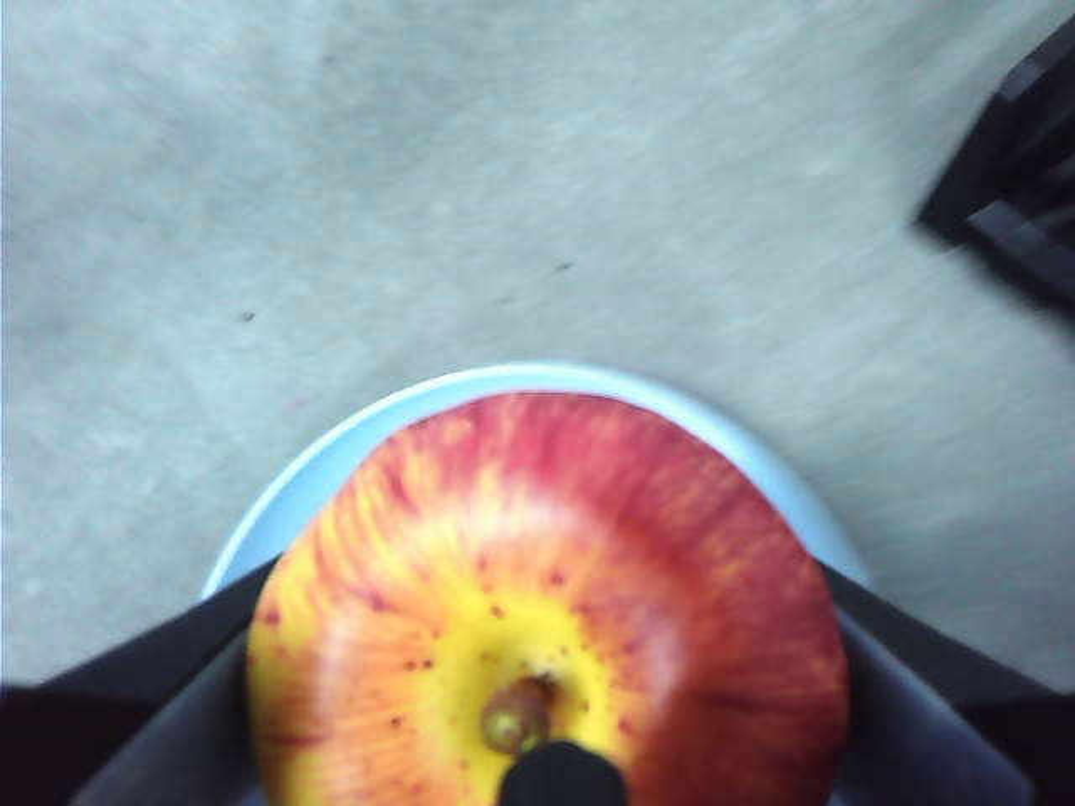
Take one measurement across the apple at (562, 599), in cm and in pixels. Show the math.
Actual size ~ 6.6 cm
Edges: (261, 599), (828, 599)
Size in pixels = 828 - 261 = 567 px
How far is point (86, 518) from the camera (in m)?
0.265
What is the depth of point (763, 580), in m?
0.083
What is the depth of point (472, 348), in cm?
27.4
